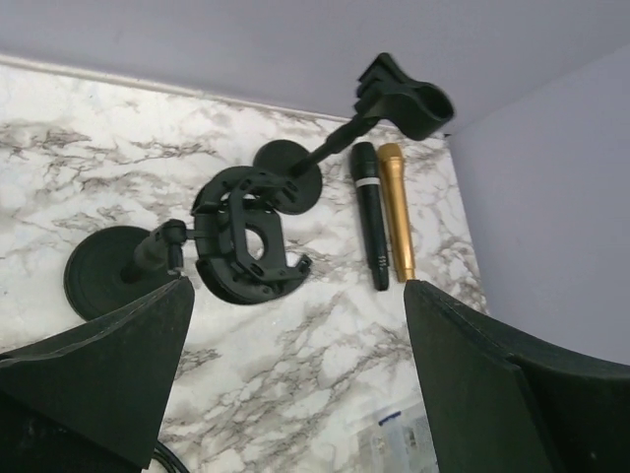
- the shock-mount stand at [121, 263] forward offset from the jaw tips along the tool axis (cm): 15.0
- fingertip plane to the round-based stand at [279, 155] (cm): 35.3
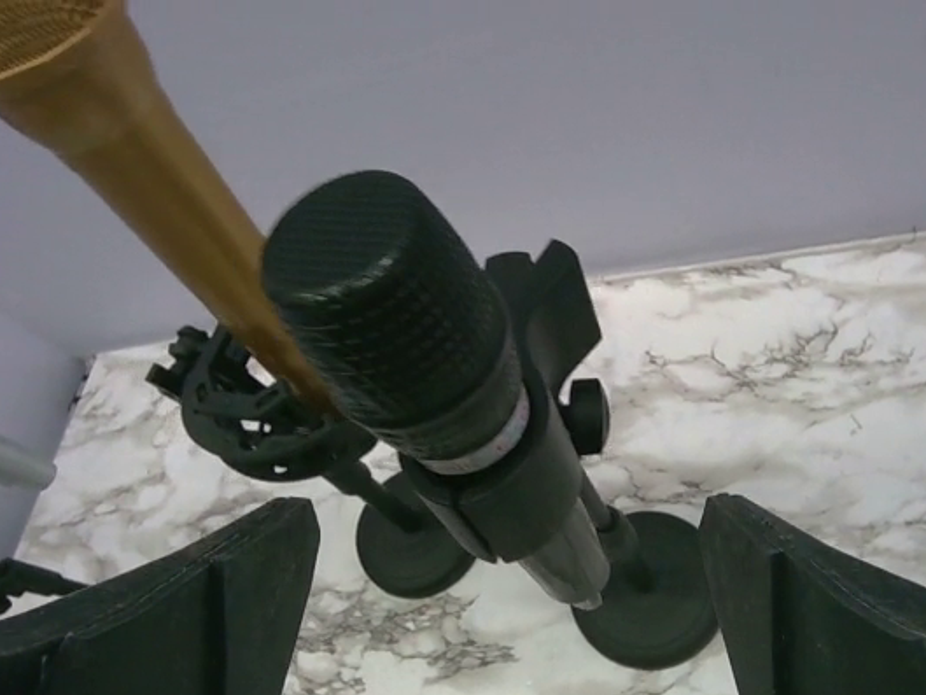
- the black microphone at [384, 298] forward offset from the jaw tips along the tool axis (cm): 1.6
- fingertip plane to the gold microphone at [62, 69] (cm): 9.5
